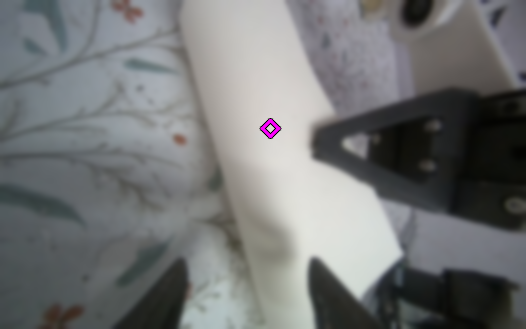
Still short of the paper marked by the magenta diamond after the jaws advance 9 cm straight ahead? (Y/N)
N
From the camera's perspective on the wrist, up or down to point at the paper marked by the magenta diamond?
Up
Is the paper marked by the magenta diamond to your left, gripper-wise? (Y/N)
N
